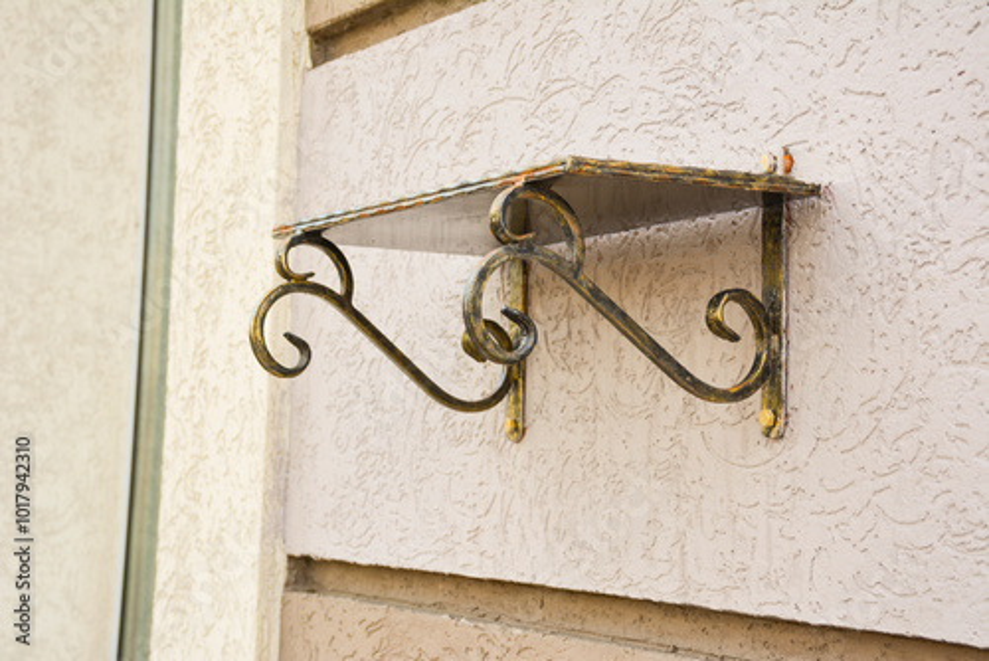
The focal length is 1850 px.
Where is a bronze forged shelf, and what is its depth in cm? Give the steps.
Pixel: (521, 244)
Opposite edges: (275, 268), (782, 264)
Size in pixels = sqrt((782 - 275)^2 + (268 - 264)^2) = 507 px
Actual size: about 37.2 cm
Distance from the camera = focal length * actual size / size in pixels = 1850 * 37.2 / 507 = 135.7 cm
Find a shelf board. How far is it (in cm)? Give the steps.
Pixel: (572, 181)
Opposite edges: (275, 232), (813, 185)
Size in pixels = sqrt((813 - 275)^2 + (232 - 185)^2) = 540 px
Actual size: about 39.8 cm
Distance from the camera = focal length * actual size / size in pixels = 1850 * 39.8 / 540 = 136.4 cm
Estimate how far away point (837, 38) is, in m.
1.352
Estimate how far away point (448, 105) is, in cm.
171.0
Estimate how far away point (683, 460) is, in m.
1.437
